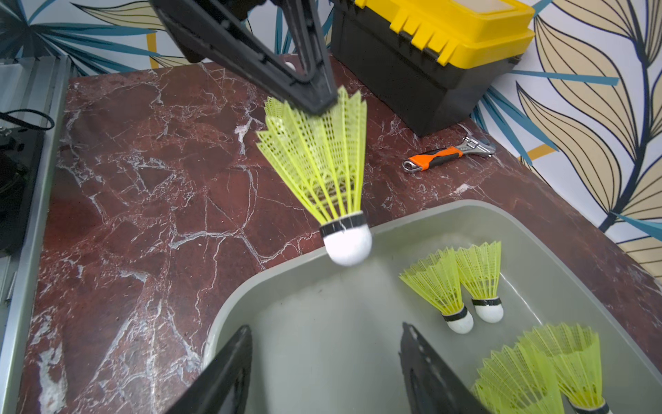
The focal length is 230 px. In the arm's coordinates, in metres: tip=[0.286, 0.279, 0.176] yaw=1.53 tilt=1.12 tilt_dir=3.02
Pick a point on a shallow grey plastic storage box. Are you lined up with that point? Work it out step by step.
Shallow grey plastic storage box: at (325, 314)
Spot straight below the gripper: (300, 369)
Offset right in the picture ≈ 0.023 m
Offset up in the picture ≈ 0.047 m
Picture right, in the arm's axes = (cos(yaw), sin(yaw)) = (cos(1.53), sin(1.53)) = (0.041, 0.999)
Picture up, in the arm's axes = (-sin(yaw), cos(yaw)) = (-0.999, 0.041)
Move = offset right × picture right + offset up × picture up = 0.023 × (0.041, 0.999) + 0.047 × (-0.999, 0.041) = (-0.046, 0.025) m
Goal = tip + move = (0.286, 0.279) + (-0.046, 0.025) = (0.240, 0.304) m
Length of the move = √((-0.046)² + 0.025²) = 0.052 m
Lined up (within 0.02 m)? 0.052 ≥ 0.02, so no
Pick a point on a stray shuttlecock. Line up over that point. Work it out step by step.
Stray shuttlecock: at (515, 387)
Spot straight below the gripper: (300, 369)
Offset right in the picture ≈ 0.214 m
Offset up in the picture ≈ -0.010 m
Picture right, in the arm's axes = (cos(yaw), sin(yaw)) = (cos(1.53), sin(1.53)) = (0.041, 0.999)
Picture up, in the arm's axes = (-sin(yaw), cos(yaw)) = (-0.999, 0.041)
Move = offset right × picture right + offset up × picture up = 0.214 × (0.041, 0.999) + (-0.010) × (-0.999, 0.041) = (0.019, 0.213) m
Goal = tip + move = (0.286, 0.279) + (0.019, 0.213) = (0.305, 0.492) m
Length of the move = √(0.019² + 0.213²) = 0.214 m
Lined up before the move (within 0.02 m)? 0.214 ≥ 0.02, so no
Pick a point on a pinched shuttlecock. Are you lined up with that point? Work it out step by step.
Pinched shuttlecock: at (479, 259)
Spot straight below the gripper: (300, 369)
Offset right in the picture ≈ 0.185 m
Offset up in the picture ≈ 0.094 m
Picture right, in the arm's axes = (cos(yaw), sin(yaw)) = (cos(1.53), sin(1.53)) = (0.041, 0.999)
Picture up, in the arm's axes = (-sin(yaw), cos(yaw)) = (-0.999, 0.041)
Move = offset right × picture right + offset up × picture up = 0.185 × (0.041, 0.999) + 0.094 × (-0.999, 0.041) = (-0.086, 0.189) m
Goal = tip + move = (0.286, 0.279) + (-0.086, 0.189) = (0.200, 0.468) m
Length of the move = √((-0.086)² + 0.189²) = 0.208 m
Lined up (within 0.02 m)? 0.208 ≥ 0.02, so no
